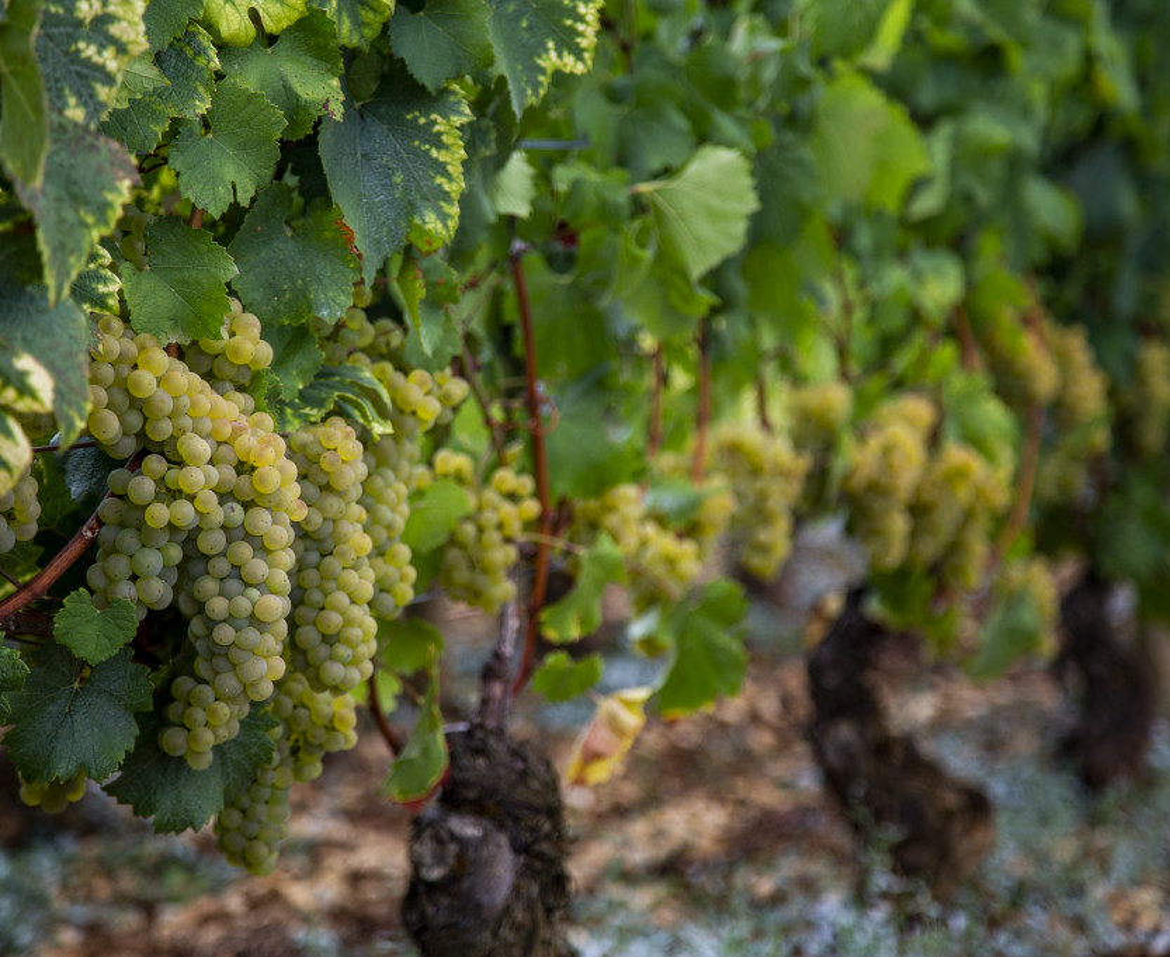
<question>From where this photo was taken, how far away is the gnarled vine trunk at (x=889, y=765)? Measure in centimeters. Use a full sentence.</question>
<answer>The camera is 180 cm from the gnarled vine trunk at (x=889, y=765).</answer>
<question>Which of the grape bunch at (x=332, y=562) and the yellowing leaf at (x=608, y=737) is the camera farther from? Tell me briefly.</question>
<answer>the yellowing leaf</answer>
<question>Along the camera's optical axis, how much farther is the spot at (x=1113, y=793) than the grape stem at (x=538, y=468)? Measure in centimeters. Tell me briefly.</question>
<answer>Roughly 99 cm.</answer>
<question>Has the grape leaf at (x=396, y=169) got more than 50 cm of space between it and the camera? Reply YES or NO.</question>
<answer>YES</answer>
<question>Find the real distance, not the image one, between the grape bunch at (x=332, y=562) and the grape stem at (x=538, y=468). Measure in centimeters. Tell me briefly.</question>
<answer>30 cm</answer>
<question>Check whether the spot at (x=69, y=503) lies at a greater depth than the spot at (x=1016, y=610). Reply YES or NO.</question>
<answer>NO</answer>
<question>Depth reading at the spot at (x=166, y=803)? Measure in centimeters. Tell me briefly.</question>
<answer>I'd estimate 86 cm.</answer>
